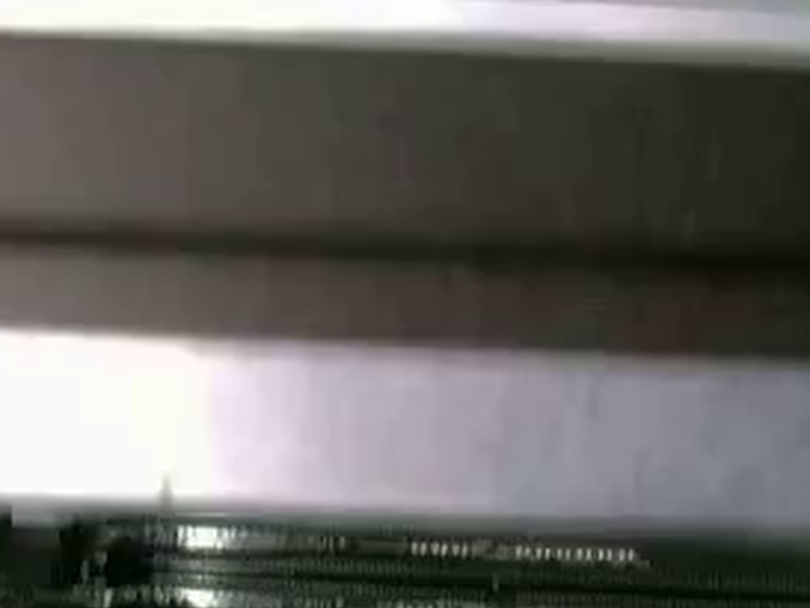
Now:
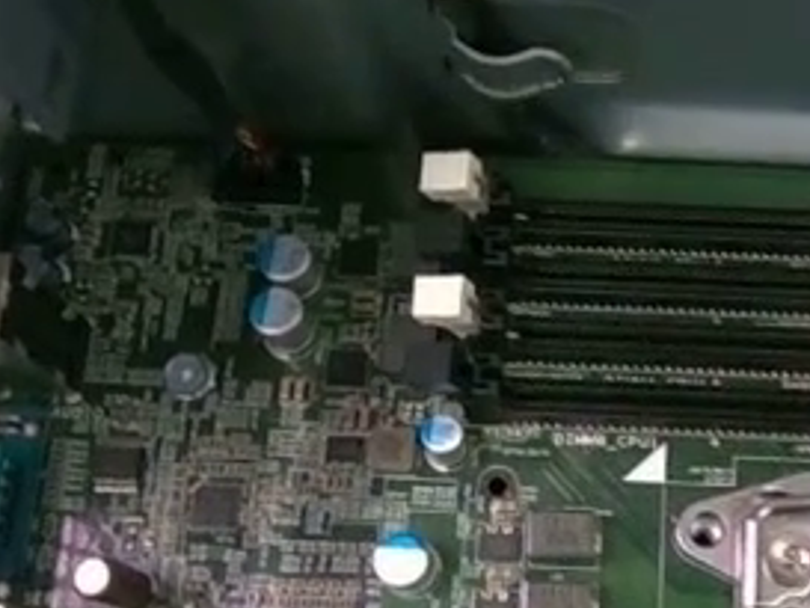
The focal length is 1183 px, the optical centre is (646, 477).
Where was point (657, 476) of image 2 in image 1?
out of view
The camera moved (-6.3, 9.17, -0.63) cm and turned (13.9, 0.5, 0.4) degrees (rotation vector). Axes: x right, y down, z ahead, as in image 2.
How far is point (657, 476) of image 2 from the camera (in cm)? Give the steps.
Match in image 1: out of view, so can't triangulate
Depth by eye: about 18.2 cm
